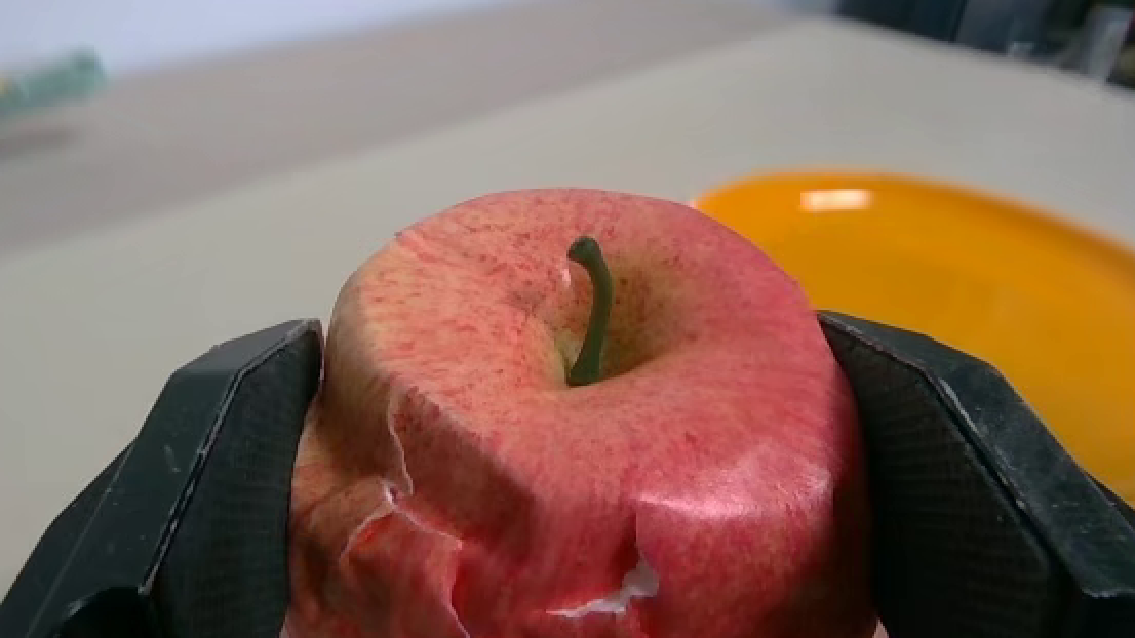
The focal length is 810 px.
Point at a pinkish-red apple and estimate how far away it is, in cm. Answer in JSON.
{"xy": [555, 567], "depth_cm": 6.8}
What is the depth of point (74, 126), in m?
0.420
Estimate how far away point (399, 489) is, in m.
0.076
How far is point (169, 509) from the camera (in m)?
0.062
